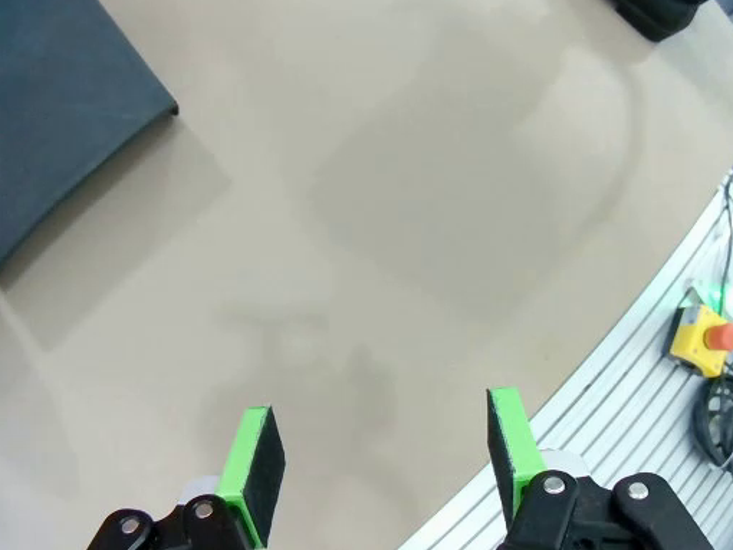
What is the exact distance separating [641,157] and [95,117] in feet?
1.742

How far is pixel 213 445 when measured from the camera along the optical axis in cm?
39.6

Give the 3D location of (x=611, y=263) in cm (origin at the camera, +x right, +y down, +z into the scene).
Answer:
(24.5, -1.2, 48.3)

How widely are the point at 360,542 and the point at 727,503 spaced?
0.636 meters

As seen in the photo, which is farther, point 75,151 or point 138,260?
point 138,260

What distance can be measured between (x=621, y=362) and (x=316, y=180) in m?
0.465

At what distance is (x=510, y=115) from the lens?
0.482 metres

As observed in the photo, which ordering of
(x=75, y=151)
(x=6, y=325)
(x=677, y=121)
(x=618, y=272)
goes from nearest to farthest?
(x=75, y=151)
(x=6, y=325)
(x=618, y=272)
(x=677, y=121)

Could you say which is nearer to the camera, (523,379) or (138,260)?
(138,260)

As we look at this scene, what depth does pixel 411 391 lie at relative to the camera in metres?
0.431

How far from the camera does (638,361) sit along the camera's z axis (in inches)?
24.80

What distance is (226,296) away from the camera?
413 millimetres

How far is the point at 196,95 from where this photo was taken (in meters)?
0.429

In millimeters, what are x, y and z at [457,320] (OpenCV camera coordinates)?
(79, 40, 446)

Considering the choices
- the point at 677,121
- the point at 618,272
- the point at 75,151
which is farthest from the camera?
the point at 677,121

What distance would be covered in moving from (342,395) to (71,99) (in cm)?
32.0

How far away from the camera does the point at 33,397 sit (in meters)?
0.371

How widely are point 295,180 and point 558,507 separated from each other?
15.01 inches

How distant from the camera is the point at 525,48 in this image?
19.58 inches

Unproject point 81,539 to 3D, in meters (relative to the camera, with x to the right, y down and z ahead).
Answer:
(-0.247, 0.227, 0.362)

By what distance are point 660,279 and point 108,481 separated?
0.702m

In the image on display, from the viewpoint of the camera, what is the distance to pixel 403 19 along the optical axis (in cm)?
47.5

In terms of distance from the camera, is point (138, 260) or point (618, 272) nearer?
point (138, 260)
